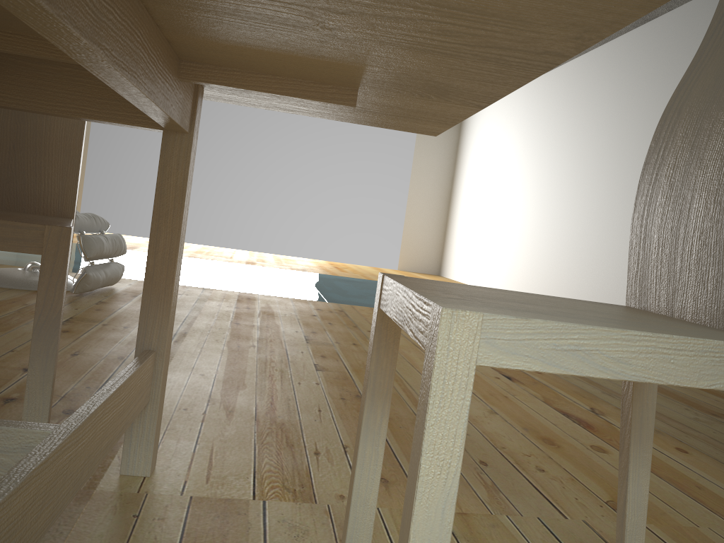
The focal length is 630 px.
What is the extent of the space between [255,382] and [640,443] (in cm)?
120

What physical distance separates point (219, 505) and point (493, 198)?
276 inches

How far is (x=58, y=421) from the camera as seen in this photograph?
1356 mm

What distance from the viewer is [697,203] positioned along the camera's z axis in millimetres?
832

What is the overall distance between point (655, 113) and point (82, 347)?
14.2 ft

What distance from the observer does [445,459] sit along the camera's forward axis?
577mm

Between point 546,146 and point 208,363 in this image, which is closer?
point 208,363

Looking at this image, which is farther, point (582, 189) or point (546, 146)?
point (546, 146)

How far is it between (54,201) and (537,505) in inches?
47.5

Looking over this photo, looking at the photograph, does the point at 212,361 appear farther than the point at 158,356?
Yes

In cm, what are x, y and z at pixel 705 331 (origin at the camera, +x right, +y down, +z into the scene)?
(39, 9, 72)

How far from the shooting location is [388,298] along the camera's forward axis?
0.86 m

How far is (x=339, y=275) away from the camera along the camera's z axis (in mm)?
6737

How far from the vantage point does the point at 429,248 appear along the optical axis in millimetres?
9484

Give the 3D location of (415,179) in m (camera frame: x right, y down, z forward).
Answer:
(0.80, -1.10, 9.39)

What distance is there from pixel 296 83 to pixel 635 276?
61 cm

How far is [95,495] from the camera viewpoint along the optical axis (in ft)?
3.43

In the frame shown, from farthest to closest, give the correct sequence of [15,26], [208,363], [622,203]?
[622,203]
[208,363]
[15,26]

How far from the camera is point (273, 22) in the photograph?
0.72 metres

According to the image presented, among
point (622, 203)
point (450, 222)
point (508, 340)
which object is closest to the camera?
point (508, 340)

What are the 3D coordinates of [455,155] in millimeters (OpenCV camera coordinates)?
(1416, -1473, 9470)

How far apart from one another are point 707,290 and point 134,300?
282 cm

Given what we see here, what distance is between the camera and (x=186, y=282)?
13.8ft
